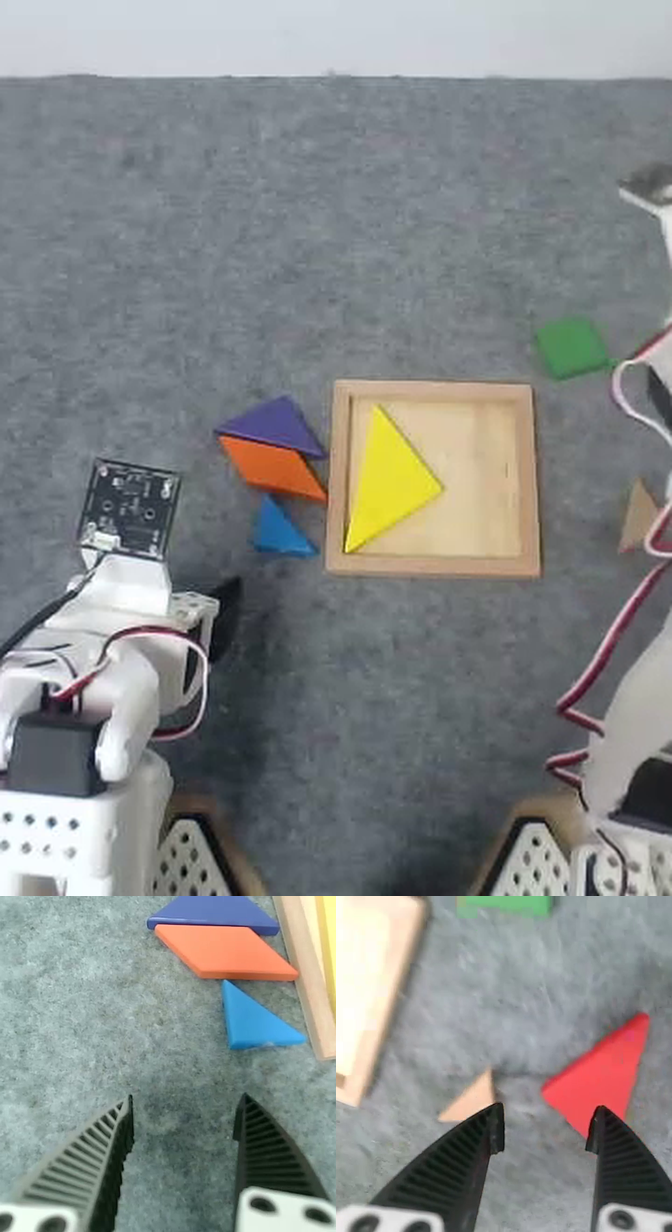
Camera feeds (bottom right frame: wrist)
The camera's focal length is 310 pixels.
The additional distance from the camera to the point at (519, 1138), beyond the point at (530, 953), is 0.051 meters.
The extra depth of the tan triangle located at (469, 1100) over the point at (621, 955) is 0.035 meters.
The estimated depth of the point at (367, 1104) from the camera is 0.204 meters.
Judging by eye, the red triangle located at (602, 1081) is 0.171 meters from the camera.
The depth at the point at (393, 977) is 0.156 meters.
